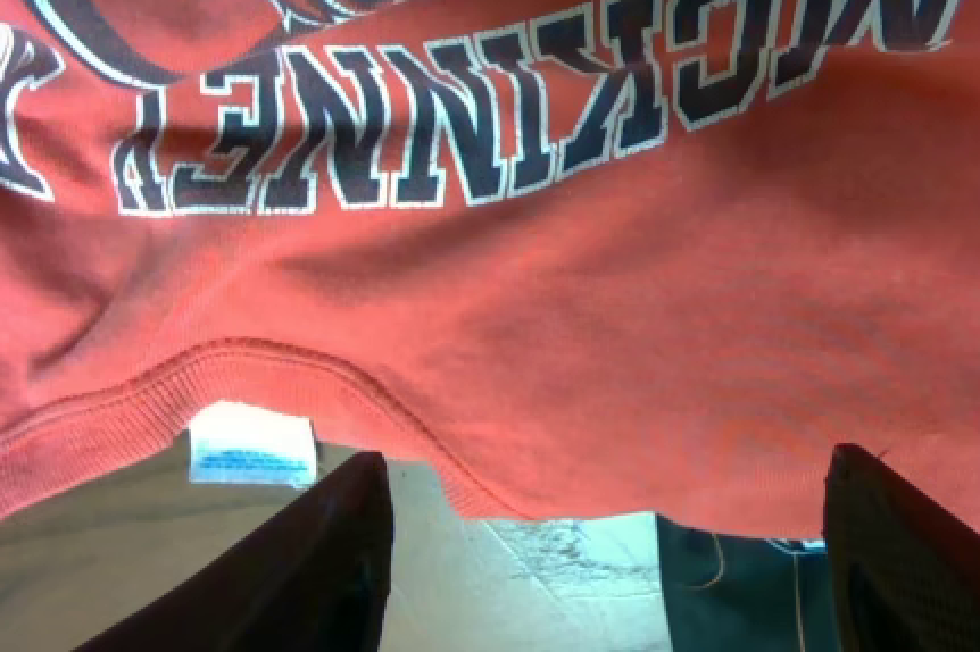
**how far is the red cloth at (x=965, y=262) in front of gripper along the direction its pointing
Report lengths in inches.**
2.9 in.

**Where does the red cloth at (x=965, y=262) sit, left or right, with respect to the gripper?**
Right.

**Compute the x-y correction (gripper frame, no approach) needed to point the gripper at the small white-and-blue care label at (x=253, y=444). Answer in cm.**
9.1 cm left / 5.7 cm down.

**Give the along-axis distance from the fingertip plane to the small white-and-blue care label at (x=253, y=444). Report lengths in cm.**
7.9 cm.

